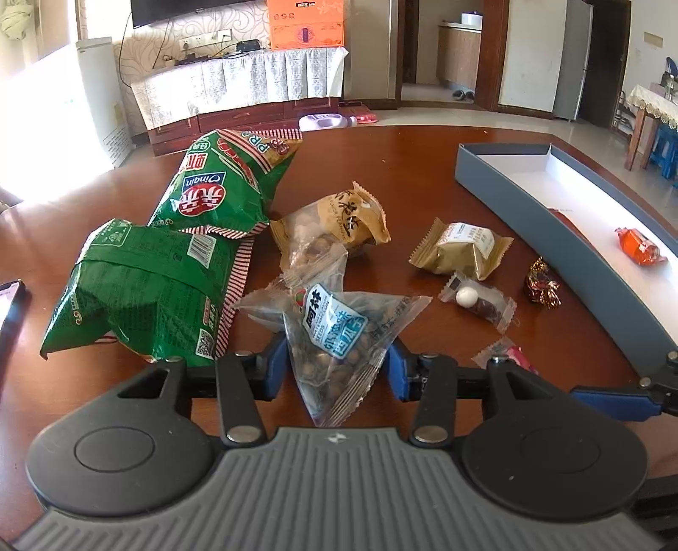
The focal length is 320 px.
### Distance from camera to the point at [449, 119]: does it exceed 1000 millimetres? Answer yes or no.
yes

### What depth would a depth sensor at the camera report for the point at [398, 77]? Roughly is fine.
1994 millimetres

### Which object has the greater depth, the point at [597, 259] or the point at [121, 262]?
the point at [597, 259]

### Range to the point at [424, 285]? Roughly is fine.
211 millimetres

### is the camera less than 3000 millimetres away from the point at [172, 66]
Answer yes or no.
yes

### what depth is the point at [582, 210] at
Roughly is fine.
272 millimetres

